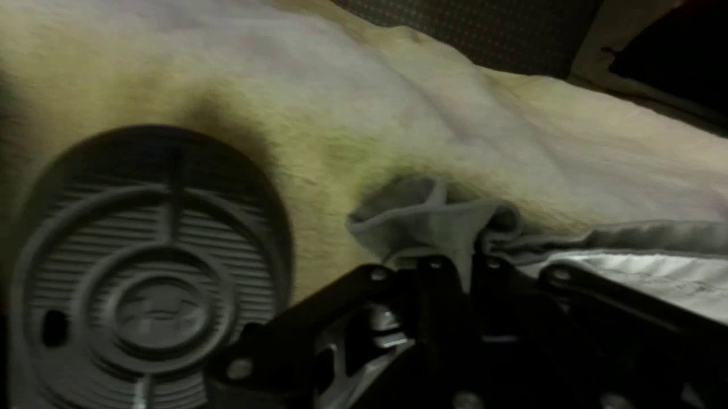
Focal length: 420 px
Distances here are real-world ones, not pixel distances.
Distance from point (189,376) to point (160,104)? 9.3 cm
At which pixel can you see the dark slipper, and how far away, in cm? (161,309), 12.9 cm
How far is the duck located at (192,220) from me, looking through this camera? not in view
